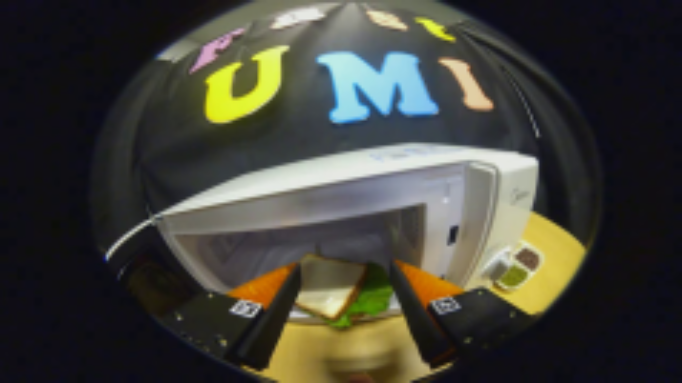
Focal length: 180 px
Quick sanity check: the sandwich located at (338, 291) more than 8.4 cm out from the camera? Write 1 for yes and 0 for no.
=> 1
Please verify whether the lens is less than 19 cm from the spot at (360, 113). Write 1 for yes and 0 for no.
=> 0
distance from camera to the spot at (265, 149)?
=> 43.0 cm.
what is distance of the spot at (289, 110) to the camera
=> I'd say 40.9 cm.
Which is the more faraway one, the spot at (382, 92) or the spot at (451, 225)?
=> The spot at (382, 92) is deeper.
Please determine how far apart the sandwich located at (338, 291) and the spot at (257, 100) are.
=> approx 55.0 cm
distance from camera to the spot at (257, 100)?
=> The spot at (257, 100) sits about 38.3 cm away.
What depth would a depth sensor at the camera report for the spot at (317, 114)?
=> Somewhere near 41.7 cm.
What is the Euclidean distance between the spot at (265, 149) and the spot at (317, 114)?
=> My estimate is 18.2 cm.
